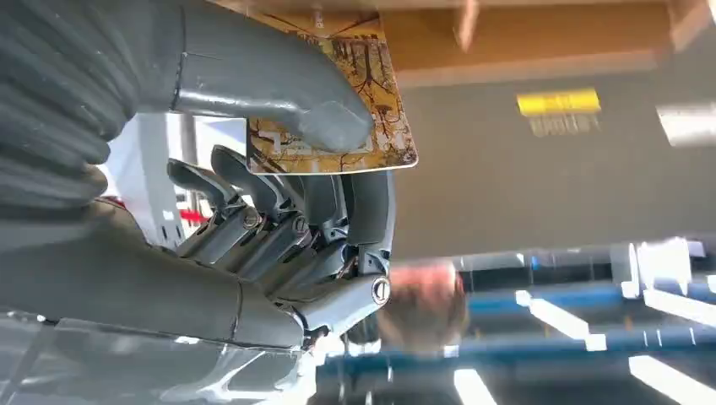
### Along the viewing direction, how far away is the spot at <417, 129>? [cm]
About 34.2 cm.

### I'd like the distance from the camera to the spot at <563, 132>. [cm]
About 33.0 cm.

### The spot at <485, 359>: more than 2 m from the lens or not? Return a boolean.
True

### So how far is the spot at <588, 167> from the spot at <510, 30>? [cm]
About 19.5 cm.

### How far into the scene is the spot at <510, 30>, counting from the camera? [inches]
About 6.9 in.

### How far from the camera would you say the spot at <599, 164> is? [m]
About 0.316 m.

